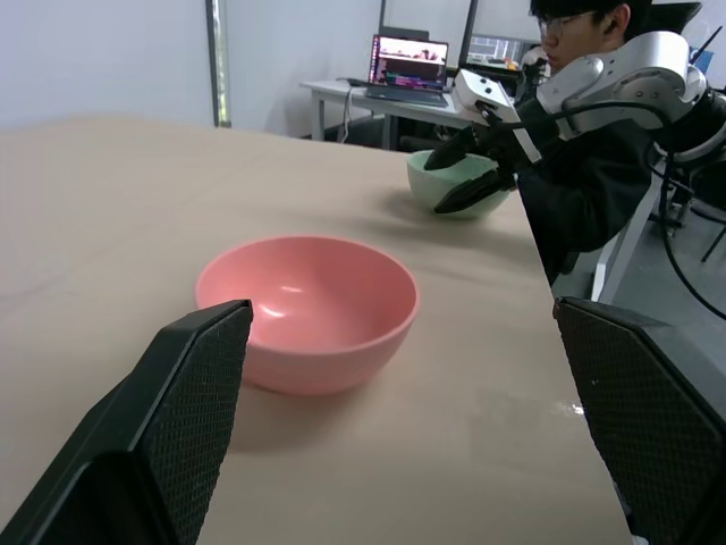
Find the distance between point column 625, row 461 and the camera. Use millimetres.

75 mm

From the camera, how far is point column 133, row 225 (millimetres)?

439 mm

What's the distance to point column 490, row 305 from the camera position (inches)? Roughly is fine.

14 in

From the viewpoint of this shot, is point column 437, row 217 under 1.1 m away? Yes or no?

yes

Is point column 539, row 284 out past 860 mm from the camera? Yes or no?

no

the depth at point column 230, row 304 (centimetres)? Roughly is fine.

10 cm

